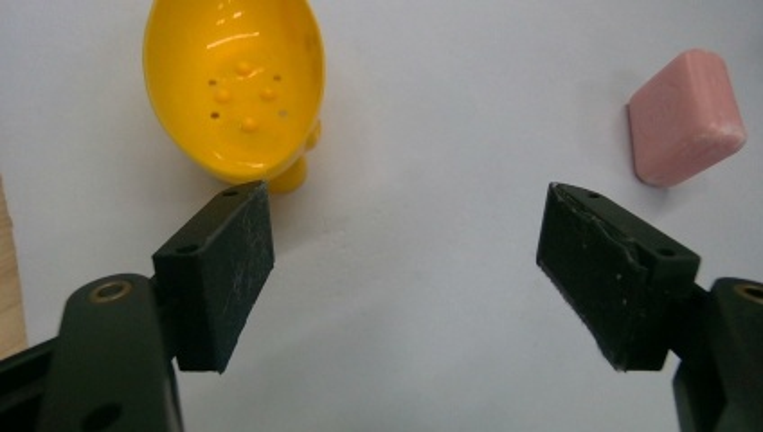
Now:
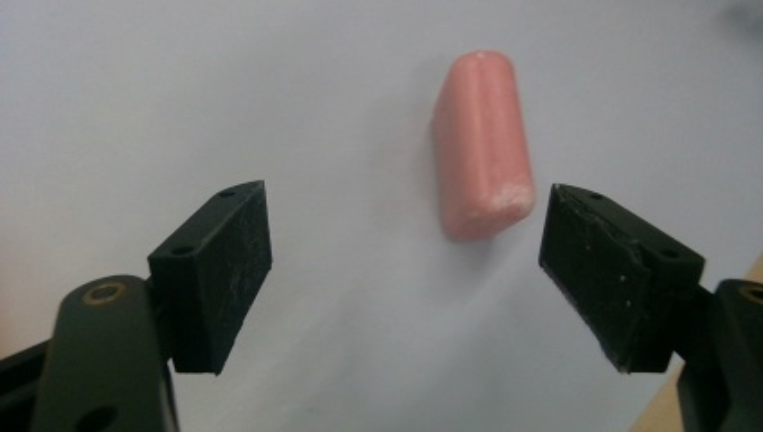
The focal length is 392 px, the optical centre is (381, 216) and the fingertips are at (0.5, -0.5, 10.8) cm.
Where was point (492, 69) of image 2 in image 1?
[711, 62]
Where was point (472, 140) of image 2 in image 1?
[700, 94]
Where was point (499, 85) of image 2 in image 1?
[718, 71]
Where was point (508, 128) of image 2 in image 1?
[726, 94]
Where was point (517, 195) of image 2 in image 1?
[736, 130]
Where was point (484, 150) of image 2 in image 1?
[711, 99]
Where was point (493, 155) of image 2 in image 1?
[717, 104]
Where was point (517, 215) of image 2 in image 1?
[733, 146]
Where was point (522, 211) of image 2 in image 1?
[738, 144]
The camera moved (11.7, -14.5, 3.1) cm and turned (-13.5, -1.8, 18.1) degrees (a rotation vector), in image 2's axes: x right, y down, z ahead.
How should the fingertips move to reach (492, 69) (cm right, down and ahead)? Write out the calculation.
Same point in image 1: (711, 62)
Lens distortion: small
Corrected for the turn = (711, 62) rotated by (13.5, 1.8, -18.1) degrees = (699, -188)
Shift in y = -188 - 69 = -257 px
Pixels from centre = -188 - 216 = -404 px
Depth = (focal length * move down - pixels from centre * move ahead) / shift = (392 * (-14.5) - (-404) * 3.1) / (-257) = (-5684 - (-1252.4)) / (-257) = -4431.6 / (-257) = 17.2 cm
Right of the camera = (x - centre x) * depth / focal length = (492 - 381) * 17.2 / 392 = 4.9 cm
Down from the camera = (y - centre y) * depth / focal length = (69 - 216) * 17.2 / 392 = -6.5 cm
Offset = (right, down, depth) - fingertips = (4.9, -6.5, 17.2) - (0.5, -0.5, 10.8) = (4.4, -6.0, 6.4) cm
Would the fingertips close on that exact spot? no
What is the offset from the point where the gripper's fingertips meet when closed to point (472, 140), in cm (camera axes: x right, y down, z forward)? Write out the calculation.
Same point in image 1: (700, 94)
Lens distortion: small
Corrected for the turn = (700, 94) rotated by (13.5, 1.8, -18.1) degrees = (691, -140)
Shift in y = -140 - 140 = -280 px
Pixels from centre = -140 - 216 = -356 px
Depth = (focal length * move down - pixels from centre * move ahead) / shift = (392 * (-14.5) - (-356) * 3.1) / (-280) = (-5684 - (-1103.6)) / (-280) = -4580.4 / (-280) = 16.4 cm
Right of the camera = (x - centre x) * depth / focal length = (472 - 381) * 16.4 / 392 = 3.8 cm
Down from the camera = (y - centre y) * depth / focal length = (140 - 216) * 16.4 / 392 = -3.2 cm
Offset = (right, down, depth) - fingertips = (3.8, -3.2, 16.4) - (0.5, -0.5, 10.8) = (3.3, -2.7, 5.6) cm
Would the fingertips close on that exact spot? no
